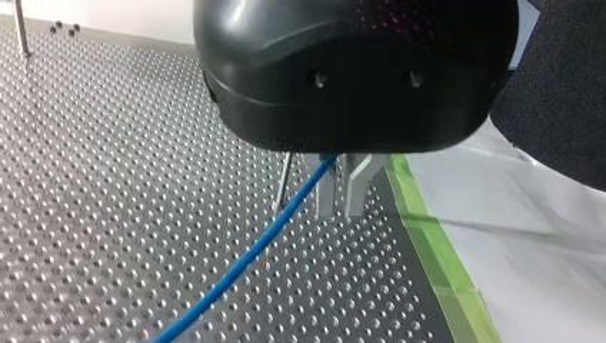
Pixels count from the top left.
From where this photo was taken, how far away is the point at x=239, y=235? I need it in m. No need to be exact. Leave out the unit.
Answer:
0.46
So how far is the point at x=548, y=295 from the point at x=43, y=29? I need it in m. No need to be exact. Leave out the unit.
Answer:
0.87
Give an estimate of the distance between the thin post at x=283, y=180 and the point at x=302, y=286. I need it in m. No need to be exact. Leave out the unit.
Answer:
0.13
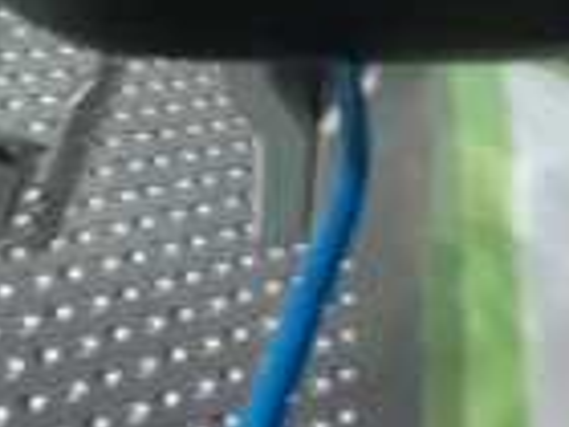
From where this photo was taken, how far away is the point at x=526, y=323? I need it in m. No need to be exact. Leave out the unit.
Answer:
0.51
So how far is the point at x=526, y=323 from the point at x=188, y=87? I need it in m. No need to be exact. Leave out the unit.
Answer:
0.17
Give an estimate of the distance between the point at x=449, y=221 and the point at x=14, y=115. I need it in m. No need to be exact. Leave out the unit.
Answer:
0.19
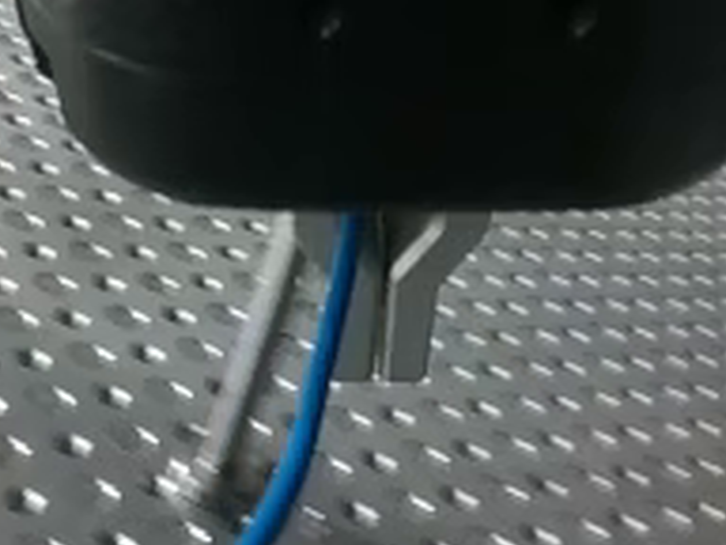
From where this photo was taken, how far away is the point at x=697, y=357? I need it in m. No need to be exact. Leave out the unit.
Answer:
0.37
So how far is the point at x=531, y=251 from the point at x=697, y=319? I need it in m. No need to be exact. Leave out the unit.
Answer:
0.06
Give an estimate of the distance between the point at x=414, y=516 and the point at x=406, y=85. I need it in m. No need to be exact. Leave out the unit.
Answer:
0.19
